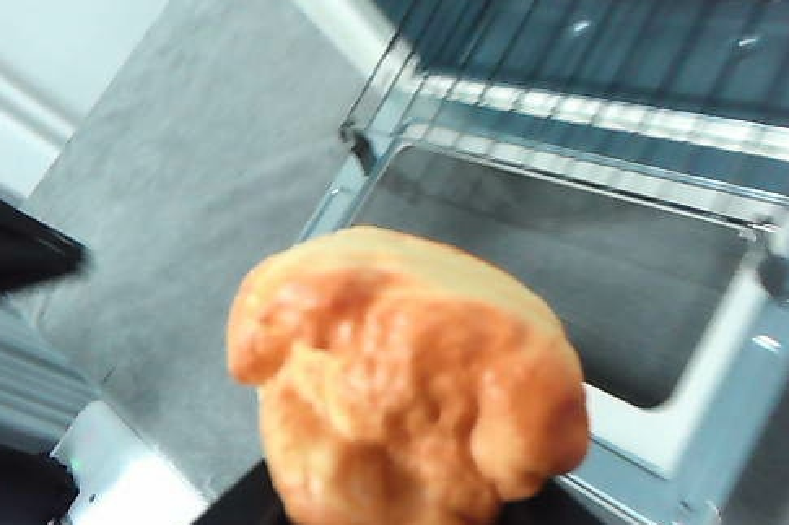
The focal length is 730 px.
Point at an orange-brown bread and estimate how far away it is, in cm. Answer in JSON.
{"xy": [402, 438], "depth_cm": 8.4}
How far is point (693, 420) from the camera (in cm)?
29.9
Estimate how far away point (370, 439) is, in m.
0.084
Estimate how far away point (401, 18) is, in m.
0.447
